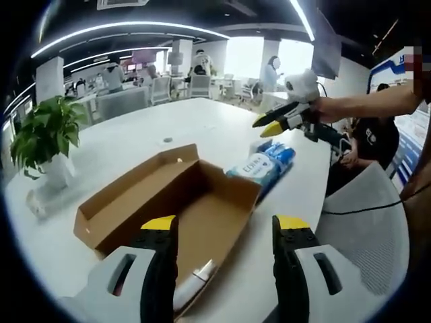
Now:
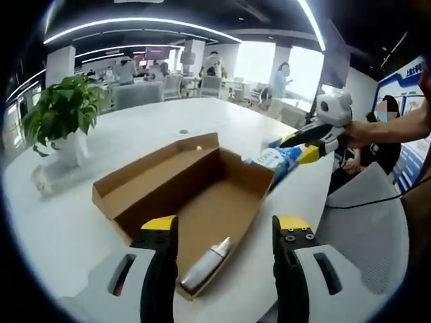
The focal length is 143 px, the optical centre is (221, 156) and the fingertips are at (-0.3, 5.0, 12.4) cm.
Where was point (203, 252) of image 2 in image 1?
[185, 276]
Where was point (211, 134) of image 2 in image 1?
[191, 145]
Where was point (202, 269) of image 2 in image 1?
[185, 292]
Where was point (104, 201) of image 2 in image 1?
[90, 225]
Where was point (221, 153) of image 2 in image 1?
[201, 166]
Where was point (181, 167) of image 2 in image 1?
[164, 182]
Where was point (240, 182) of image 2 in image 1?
[225, 196]
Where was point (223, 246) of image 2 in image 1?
[206, 270]
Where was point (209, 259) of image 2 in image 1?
[192, 282]
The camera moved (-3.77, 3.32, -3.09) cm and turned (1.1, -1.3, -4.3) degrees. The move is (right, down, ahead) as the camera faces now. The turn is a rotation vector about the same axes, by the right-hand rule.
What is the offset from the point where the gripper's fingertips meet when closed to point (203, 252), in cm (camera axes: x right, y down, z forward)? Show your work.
Match in image 1: (185, 276)
Lens distortion: too large to triangulate
Depth ≈ 21.2 cm
Right of the camera ≈ -3.2 cm
Down from the camera ≈ 17.3 cm
From the fingertips = (right, down, depth) - fingertips = (-3.2, 17.3, 21.2) - (-0.3, 5.0, 12.4) = (-2.9, 12.3, 8.8) cm
Between the fingers? no
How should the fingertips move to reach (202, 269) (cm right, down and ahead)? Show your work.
Match in image 1: (185, 292)
Lens distortion: too large to triangulate
Depth ≈ 16.5 cm
Right of the camera ≈ -2.9 cm
Down from the camera ≈ 17.2 cm
From the fingertips = (right, down, depth) - fingertips = (-2.9, 17.2, 16.5) - (-0.3, 5.0, 12.4) = (-2.6, 12.2, 4.1) cm
Between the fingers? no
